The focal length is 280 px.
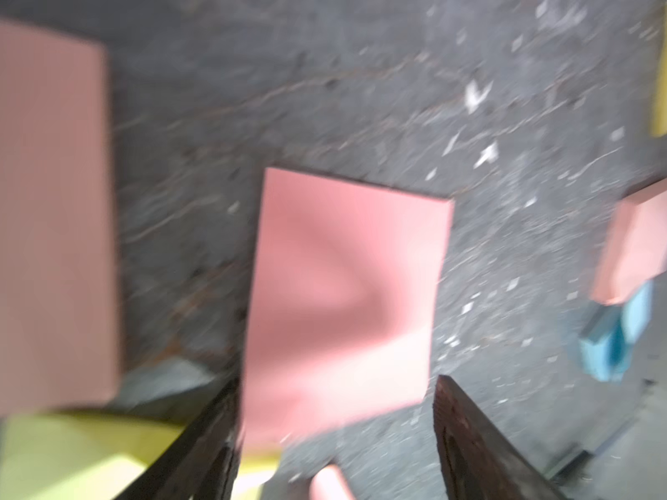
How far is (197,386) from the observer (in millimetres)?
89

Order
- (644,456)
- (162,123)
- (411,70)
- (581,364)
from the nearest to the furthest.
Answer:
1. (162,123)
2. (411,70)
3. (581,364)
4. (644,456)

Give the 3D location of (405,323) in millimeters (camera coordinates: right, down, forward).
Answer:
(31, 29, 120)

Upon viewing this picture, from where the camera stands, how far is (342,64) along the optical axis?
2.96 inches

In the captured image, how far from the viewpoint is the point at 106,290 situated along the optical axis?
69 mm

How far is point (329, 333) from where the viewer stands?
101 mm

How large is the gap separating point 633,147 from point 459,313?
0.15 meters

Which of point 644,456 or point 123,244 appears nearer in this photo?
point 123,244

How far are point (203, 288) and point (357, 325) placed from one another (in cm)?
5.6

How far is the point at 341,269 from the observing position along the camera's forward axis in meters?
0.10

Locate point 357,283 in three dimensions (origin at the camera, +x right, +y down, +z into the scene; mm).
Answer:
(9, 11, 101)

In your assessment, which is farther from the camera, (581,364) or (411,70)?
(581,364)

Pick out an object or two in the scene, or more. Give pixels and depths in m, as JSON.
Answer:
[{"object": "grey table", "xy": [373, 86], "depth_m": 0.081}, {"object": "pink page", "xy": [342, 294], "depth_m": 0.099}]

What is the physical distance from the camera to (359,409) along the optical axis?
0.12 m

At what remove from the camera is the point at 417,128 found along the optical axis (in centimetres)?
9.3

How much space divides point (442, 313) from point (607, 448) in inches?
22.69

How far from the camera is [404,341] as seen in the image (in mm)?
123

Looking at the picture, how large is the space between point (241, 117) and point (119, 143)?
27 mm
